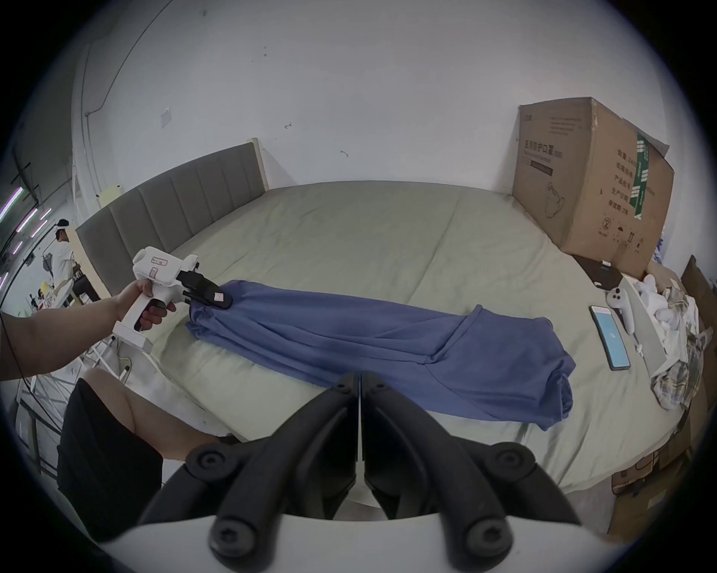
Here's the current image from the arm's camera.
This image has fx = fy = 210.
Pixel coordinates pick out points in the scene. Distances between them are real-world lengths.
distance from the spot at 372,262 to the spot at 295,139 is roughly 1092 millimetres
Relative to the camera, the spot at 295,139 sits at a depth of 1037 millimetres.
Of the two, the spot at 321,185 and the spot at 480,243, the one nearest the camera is the spot at 480,243.
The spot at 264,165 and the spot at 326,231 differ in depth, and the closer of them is the spot at 326,231.
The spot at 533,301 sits 323 millimetres from the camera.
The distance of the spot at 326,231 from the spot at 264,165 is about 1032 millimetres.
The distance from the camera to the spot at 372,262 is 452 millimetres.
